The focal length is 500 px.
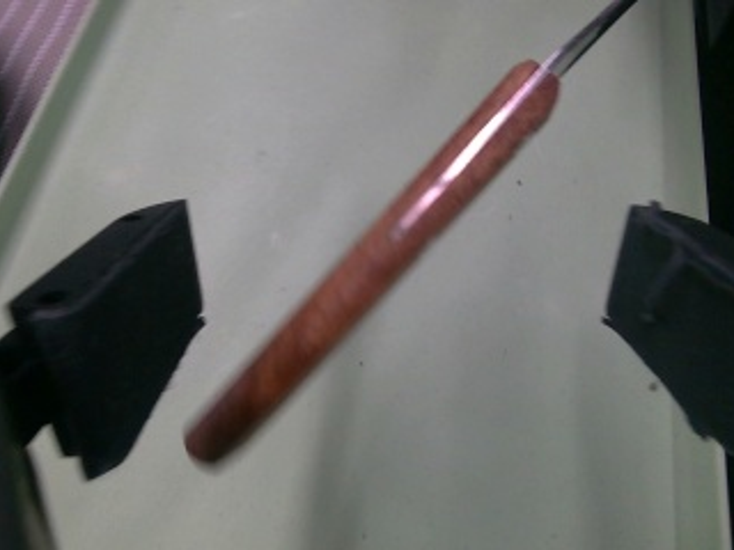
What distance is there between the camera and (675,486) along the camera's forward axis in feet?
0.54

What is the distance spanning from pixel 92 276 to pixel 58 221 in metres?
0.15

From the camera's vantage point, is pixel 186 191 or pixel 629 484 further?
pixel 186 191

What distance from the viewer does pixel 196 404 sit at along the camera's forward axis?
0.17 metres

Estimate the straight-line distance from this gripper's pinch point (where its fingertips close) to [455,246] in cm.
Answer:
9.2

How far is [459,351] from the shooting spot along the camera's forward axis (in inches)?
7.10

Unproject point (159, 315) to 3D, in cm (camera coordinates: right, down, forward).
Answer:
(-3.5, 0.7, 8.4)

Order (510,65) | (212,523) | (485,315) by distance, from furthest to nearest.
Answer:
(510,65)
(485,315)
(212,523)

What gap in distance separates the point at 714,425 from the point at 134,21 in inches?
10.43

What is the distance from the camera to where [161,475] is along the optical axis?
0.17 meters

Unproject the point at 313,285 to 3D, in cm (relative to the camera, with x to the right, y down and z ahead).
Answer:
(-2.0, 0.4, 18.9)

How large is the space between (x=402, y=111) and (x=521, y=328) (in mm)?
106

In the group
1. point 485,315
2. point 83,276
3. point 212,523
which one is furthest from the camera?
point 485,315

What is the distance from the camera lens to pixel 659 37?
23.1cm

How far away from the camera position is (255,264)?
192 millimetres

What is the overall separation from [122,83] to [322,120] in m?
0.09

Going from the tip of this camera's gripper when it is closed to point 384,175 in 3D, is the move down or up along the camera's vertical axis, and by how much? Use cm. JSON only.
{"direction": "up", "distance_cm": 3.7}

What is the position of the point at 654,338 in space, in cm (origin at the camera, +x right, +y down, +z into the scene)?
(4.9, 1.1, 8.4)

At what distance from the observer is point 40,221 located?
0.20 meters

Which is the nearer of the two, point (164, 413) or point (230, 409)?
point (230, 409)

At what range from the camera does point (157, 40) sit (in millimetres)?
228

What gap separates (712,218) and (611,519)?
0.399 ft

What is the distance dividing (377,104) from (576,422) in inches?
5.94

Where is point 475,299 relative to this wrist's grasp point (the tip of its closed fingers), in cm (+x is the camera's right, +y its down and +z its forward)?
(3.5, 1.4, 8.0)

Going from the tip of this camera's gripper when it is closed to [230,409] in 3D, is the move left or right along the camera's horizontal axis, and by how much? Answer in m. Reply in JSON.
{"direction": "left", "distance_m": 0.031}

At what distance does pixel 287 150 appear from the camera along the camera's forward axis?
20.9 centimetres
